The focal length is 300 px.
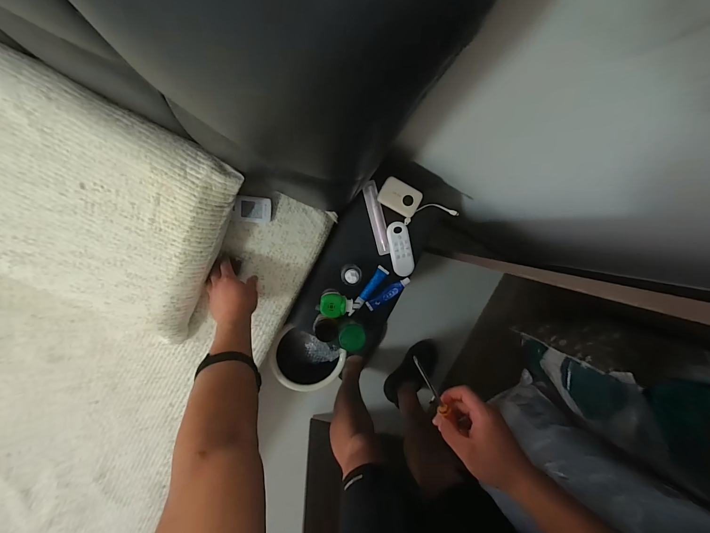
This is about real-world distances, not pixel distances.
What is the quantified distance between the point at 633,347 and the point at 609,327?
0.229ft

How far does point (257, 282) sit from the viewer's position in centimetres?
66.4

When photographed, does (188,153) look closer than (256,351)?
Yes

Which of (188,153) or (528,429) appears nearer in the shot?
(188,153)

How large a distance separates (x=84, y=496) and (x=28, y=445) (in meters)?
0.167

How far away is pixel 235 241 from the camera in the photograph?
2.142ft

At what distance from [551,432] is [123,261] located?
127.0 centimetres

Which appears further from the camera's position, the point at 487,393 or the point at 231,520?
the point at 487,393

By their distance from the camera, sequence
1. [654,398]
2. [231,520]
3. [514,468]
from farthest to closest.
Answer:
[654,398] > [514,468] > [231,520]

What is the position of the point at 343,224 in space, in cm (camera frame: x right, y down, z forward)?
(-2.5, -9.6, 69.3)

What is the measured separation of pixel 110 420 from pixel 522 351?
1.329 meters

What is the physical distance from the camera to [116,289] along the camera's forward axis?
54.0 centimetres

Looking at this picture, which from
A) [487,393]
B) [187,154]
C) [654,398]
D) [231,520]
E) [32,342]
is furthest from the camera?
[487,393]

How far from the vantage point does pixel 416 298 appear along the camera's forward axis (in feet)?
4.127

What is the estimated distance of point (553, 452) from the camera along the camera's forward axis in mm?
984

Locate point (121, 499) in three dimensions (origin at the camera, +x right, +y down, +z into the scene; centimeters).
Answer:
(-53.6, 53.5, 69.7)

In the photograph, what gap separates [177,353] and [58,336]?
0.240 meters

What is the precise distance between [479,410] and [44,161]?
0.755 metres

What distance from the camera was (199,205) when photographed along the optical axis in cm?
49.6

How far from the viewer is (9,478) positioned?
66.5 cm

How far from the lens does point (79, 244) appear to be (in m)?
0.521

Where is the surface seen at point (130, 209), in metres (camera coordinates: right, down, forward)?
(-0.374, -0.094, 0.505)

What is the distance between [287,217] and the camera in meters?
0.656
